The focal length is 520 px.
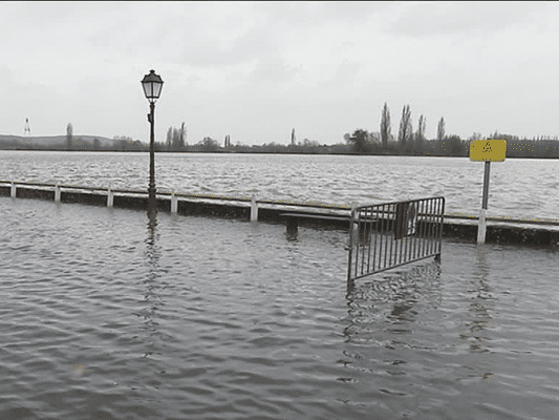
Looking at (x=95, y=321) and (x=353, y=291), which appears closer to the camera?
(x=95, y=321)

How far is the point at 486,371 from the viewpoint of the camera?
18.5 feet

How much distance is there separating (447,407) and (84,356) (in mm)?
3864

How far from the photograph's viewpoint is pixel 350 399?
4904 millimetres

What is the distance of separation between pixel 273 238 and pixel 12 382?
10.4 metres

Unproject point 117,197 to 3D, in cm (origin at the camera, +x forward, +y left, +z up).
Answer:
(2356, 734, 55)

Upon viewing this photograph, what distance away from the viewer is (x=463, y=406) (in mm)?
4802

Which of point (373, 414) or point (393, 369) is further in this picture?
point (393, 369)

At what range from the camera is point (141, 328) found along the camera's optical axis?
6.78 metres

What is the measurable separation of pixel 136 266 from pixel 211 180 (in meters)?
65.8

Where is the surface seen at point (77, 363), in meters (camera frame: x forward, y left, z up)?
(5.58, 2.18, -1.66)

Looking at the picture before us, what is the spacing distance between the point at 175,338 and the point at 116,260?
17.4ft

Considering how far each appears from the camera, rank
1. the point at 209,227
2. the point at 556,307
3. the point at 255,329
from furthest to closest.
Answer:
the point at 209,227
the point at 556,307
the point at 255,329

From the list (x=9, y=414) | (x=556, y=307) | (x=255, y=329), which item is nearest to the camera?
(x=9, y=414)

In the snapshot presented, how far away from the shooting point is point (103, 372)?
538 centimetres

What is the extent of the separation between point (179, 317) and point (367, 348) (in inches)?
105

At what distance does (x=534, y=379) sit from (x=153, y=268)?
24.0 ft

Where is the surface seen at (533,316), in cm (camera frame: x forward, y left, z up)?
(775, -379, -159)

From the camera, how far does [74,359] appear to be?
5.70 metres

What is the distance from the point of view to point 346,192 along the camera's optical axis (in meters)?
55.9

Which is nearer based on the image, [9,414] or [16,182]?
[9,414]

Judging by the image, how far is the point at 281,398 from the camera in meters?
4.91

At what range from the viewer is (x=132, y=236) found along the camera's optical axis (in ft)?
48.7
